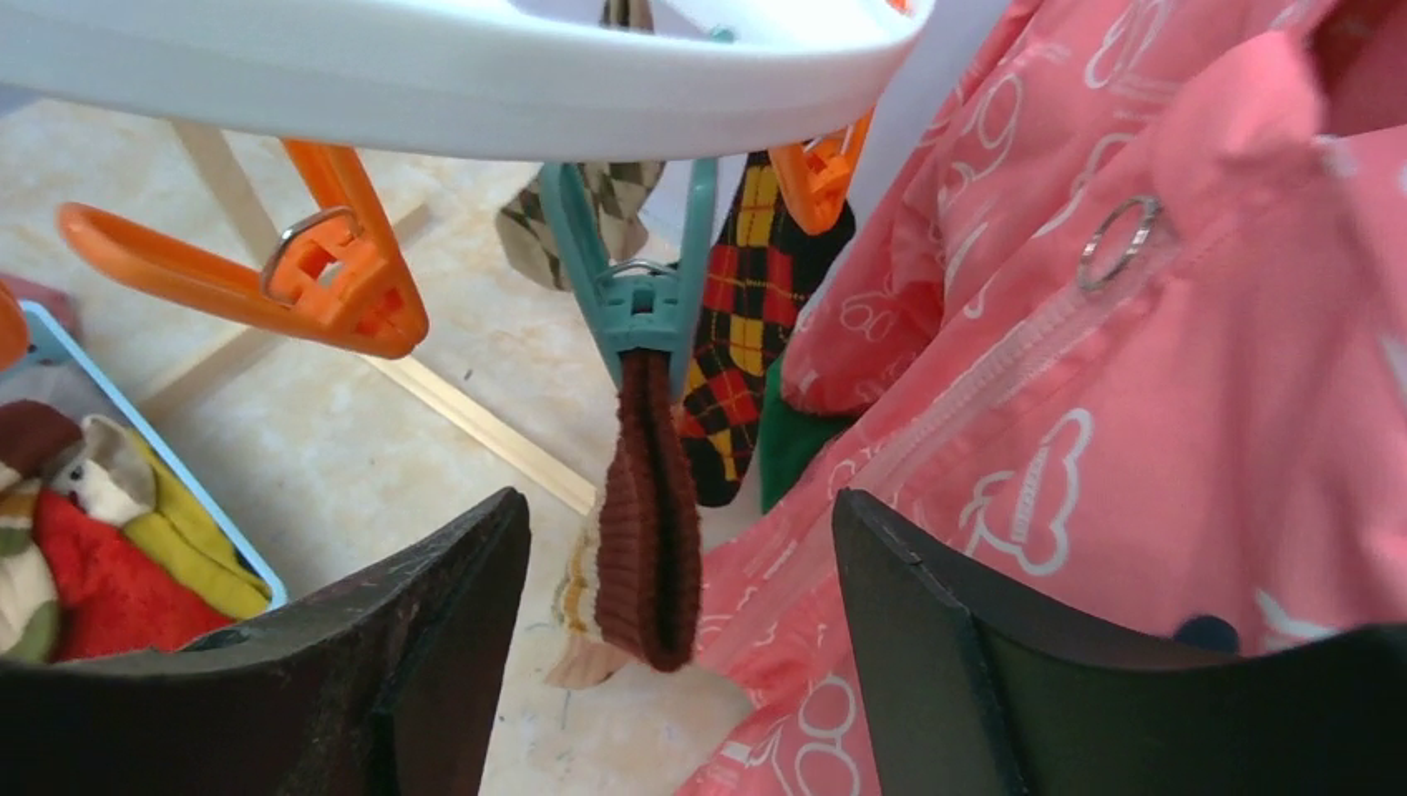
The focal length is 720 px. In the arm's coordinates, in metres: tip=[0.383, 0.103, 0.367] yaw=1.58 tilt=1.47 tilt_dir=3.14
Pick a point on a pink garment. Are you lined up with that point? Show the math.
Pink garment: pixel (1129, 415)
Where the gripper would land, going straight down: (614, 756)
Error right in the image ~ 0.087 m
Error up in the image ~ 0.012 m
Image right, in the arm's axes = (cos(yaw), sin(yaw)) = (cos(1.58), sin(1.58)) = (-0.009, 1.000)
Image up, in the arm's axes = (-sin(yaw), cos(yaw)) = (-1.000, -0.009)
Move = error right * image right + error up * image up = 0.087 * (-0.009, 1.000) + 0.012 * (-1.000, -0.009) = (-0.013, 0.087) m
Goal = tip + move = (0.383, 0.103) + (-0.013, 0.087) = (0.370, 0.190) m
Length of the move = sqrt((-0.013)**2 + 0.087**2) = 0.088 m
Lined up (within 0.02 m)? 0.088 >= 0.02, so no
